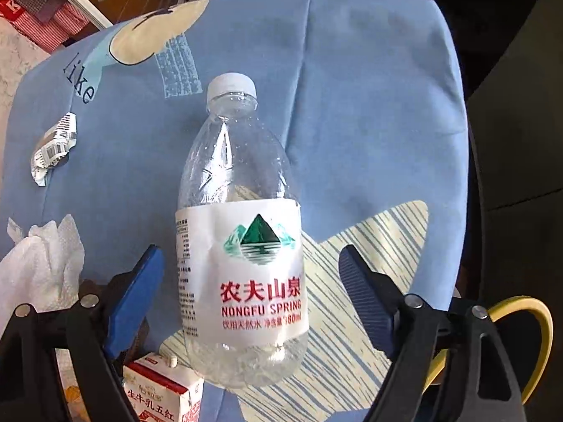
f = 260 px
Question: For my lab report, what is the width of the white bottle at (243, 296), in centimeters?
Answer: 5.6 cm or so.

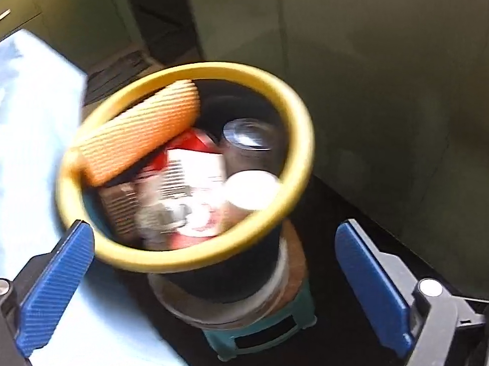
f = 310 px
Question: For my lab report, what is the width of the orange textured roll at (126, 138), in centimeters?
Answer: 5.0 cm or so.

